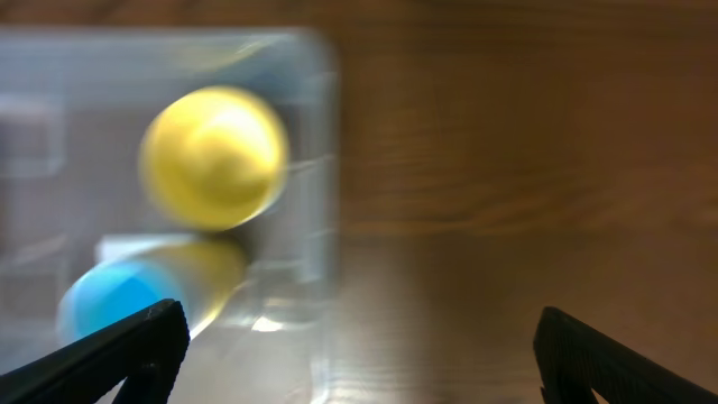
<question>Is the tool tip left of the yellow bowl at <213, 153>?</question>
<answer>no</answer>
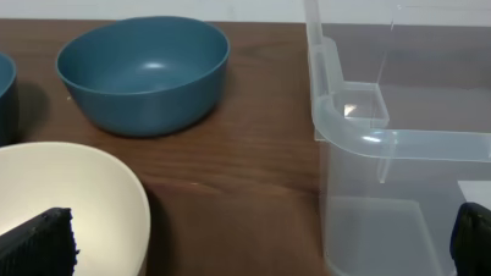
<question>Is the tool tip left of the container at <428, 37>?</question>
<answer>yes</answer>
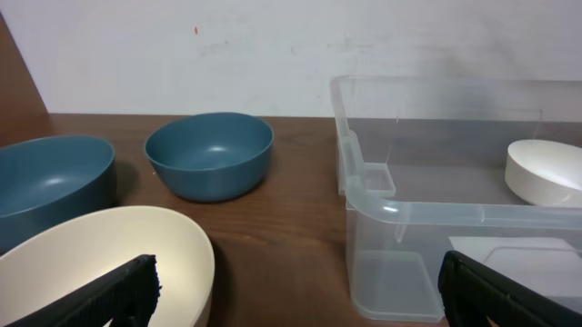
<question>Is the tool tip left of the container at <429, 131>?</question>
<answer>yes</answer>
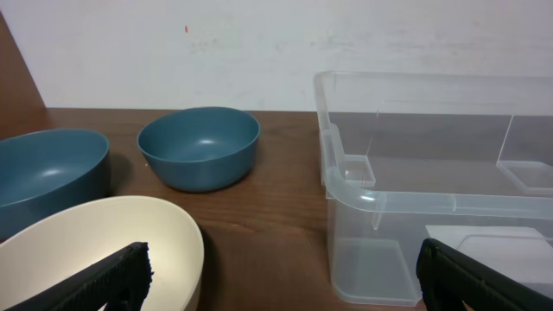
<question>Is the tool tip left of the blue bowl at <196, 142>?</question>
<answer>no</answer>
